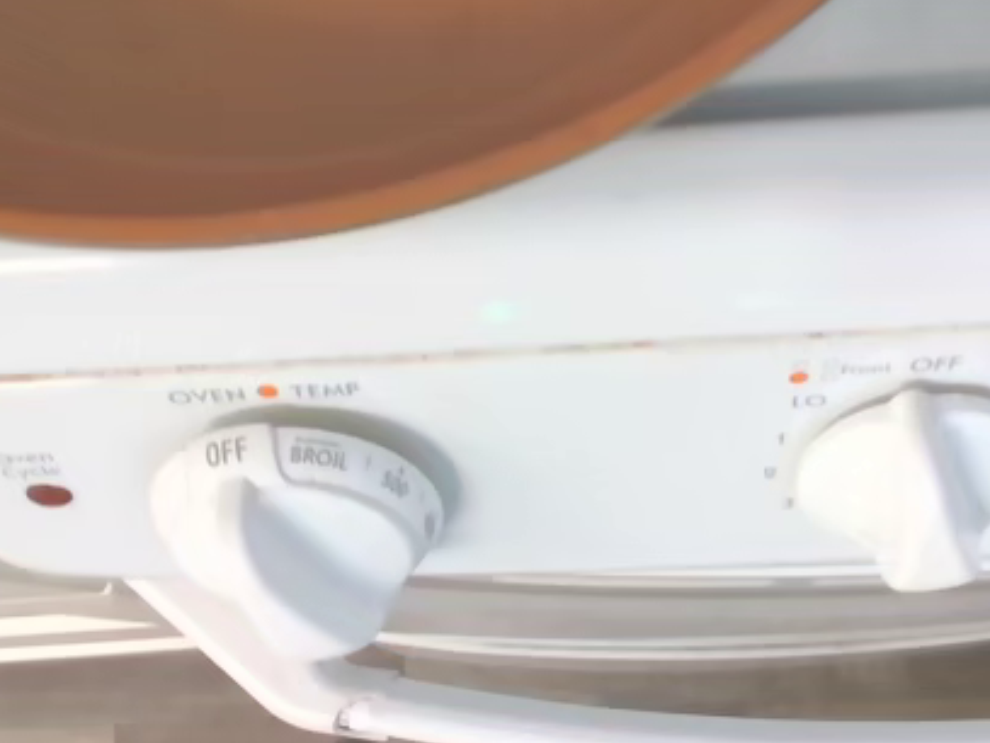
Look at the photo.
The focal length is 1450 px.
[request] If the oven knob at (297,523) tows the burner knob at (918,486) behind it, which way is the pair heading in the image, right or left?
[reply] Left
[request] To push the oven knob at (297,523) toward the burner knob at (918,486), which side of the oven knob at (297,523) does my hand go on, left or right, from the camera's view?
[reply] Left
